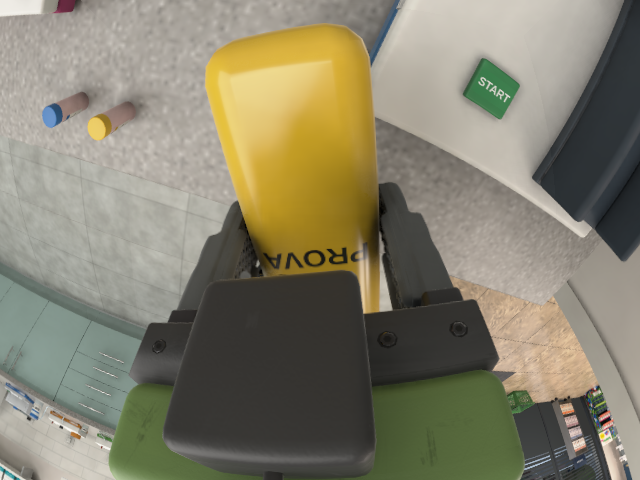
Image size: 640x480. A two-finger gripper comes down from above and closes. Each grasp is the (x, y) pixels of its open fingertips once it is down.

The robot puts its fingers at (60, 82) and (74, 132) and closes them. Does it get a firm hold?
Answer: Yes

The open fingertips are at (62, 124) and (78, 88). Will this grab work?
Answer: Yes

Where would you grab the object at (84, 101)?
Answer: [[64, 86], [76, 126]]

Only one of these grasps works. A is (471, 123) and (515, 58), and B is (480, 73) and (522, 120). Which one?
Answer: A

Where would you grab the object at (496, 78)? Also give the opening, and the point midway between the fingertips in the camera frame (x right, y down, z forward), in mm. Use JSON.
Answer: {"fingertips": [[458, 67], [518, 109]], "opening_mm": 59, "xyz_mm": [118, -104, 167]}

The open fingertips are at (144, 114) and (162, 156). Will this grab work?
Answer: No

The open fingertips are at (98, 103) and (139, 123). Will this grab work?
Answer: Yes

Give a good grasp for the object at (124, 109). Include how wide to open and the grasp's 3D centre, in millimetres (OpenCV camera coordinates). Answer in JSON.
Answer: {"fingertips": [[108, 96], [126, 137]], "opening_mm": 42, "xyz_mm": [-178, -108, 208]}

